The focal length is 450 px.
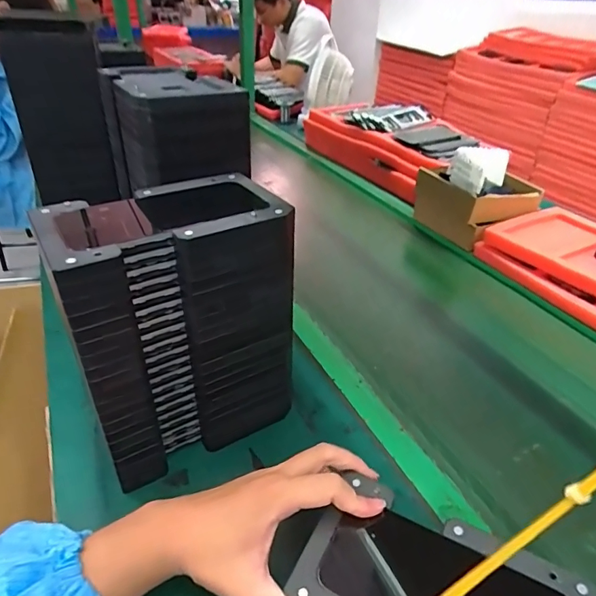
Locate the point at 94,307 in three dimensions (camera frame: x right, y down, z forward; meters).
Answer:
(-0.140, 0.006, 0.313)

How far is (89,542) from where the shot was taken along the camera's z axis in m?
0.330

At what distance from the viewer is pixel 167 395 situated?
16.42 inches

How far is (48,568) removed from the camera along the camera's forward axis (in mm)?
302

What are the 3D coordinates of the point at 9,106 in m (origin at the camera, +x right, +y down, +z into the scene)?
(-0.866, -0.573, 1.362)

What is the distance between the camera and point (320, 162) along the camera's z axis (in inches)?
50.84

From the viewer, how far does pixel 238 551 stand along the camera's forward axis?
316 millimetres

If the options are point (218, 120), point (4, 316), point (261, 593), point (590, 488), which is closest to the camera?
point (590, 488)

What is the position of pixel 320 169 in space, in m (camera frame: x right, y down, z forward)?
(0.064, -0.363, 1.282)

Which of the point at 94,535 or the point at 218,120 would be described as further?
the point at 218,120

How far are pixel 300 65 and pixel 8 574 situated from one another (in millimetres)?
2377

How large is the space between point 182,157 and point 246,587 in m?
0.385

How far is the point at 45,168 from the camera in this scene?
2.395ft

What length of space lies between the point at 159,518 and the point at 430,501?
24.5cm

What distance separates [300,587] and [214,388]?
17.7 centimetres

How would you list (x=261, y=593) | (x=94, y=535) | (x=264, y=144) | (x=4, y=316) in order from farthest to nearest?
1. (x=264, y=144)
2. (x=4, y=316)
3. (x=94, y=535)
4. (x=261, y=593)

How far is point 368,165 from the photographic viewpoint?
117.4cm

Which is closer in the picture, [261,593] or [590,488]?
[590,488]

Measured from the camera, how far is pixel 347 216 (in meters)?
1.218

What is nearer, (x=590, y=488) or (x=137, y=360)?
(x=590, y=488)

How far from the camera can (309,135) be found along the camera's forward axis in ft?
4.539

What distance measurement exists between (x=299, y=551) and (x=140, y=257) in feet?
0.794

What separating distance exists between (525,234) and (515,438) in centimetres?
46.1
